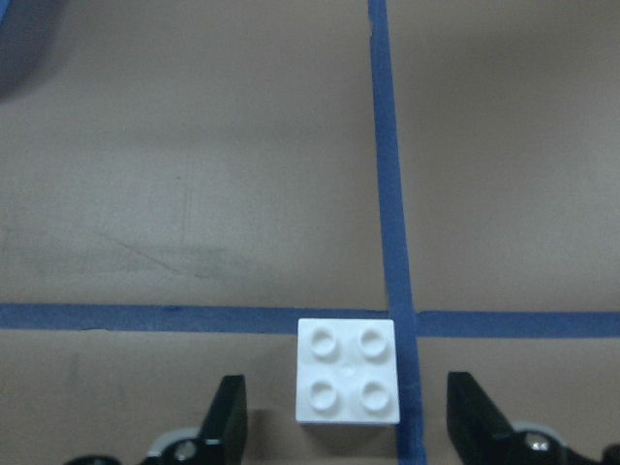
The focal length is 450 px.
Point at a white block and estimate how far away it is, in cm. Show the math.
Position in the image: (347, 382)
Endpoints: (347, 319), (347, 422)
Span in pixels = 422 - 319 = 103 px
Real span ≈ 3.1 cm
Distance from the camera = focal length * real span / span in pixels = 450 * 3.1 / 103 = 13.5 cm
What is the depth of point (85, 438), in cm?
15.2
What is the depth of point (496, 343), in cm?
16.7
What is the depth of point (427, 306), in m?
0.172
